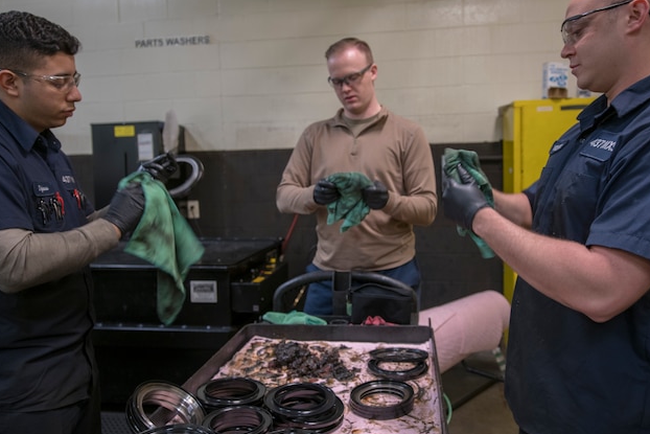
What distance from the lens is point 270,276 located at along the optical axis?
2799 mm

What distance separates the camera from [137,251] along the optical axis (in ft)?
4.84

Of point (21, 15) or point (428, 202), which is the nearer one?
point (21, 15)

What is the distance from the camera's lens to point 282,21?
372cm

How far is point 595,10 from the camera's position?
1136 mm

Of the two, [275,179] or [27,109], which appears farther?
[275,179]

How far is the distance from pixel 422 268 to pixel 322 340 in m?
2.16

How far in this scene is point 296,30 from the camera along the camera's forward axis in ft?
12.2

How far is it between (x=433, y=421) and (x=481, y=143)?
271 cm

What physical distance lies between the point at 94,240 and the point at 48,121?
1.36 ft

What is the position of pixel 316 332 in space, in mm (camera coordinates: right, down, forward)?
(-29, 371, 1712)

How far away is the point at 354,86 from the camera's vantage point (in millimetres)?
2309

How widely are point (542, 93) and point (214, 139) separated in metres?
2.26

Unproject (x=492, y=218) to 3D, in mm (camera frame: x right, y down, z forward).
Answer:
(367, 2, 1164)

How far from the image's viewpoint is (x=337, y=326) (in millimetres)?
1689

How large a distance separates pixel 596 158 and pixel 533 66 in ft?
8.78

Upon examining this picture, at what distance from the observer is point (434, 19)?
357cm

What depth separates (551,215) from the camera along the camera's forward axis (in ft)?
4.01

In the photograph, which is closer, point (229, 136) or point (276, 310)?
point (276, 310)

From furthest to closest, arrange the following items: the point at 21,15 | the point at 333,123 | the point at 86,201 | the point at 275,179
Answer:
the point at 275,179, the point at 333,123, the point at 86,201, the point at 21,15

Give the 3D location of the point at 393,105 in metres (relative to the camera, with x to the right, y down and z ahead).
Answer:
(0.47, -0.77, 3.68)

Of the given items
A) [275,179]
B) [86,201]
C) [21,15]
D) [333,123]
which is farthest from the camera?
[275,179]

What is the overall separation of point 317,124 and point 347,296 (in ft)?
3.02
